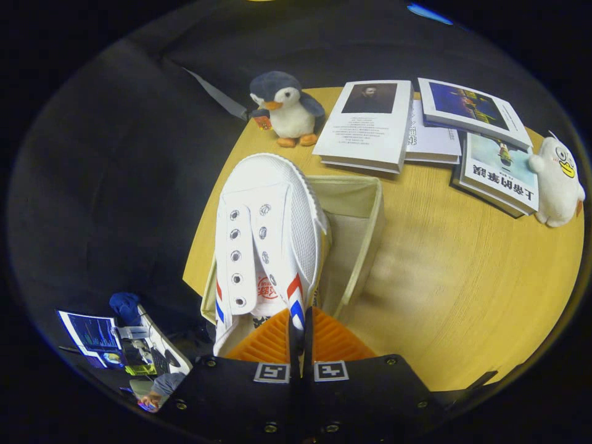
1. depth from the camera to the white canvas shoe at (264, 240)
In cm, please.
Roughly 13.8 centimetres.
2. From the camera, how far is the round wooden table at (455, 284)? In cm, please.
It's about 25.3 centimetres away.
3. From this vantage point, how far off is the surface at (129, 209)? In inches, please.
It's about 24.9 inches away.
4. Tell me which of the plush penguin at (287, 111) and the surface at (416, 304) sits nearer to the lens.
The surface at (416, 304) is the nearer one.
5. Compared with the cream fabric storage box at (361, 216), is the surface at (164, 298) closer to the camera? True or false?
False.
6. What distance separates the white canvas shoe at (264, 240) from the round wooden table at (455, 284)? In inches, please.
roughly 13.2 inches
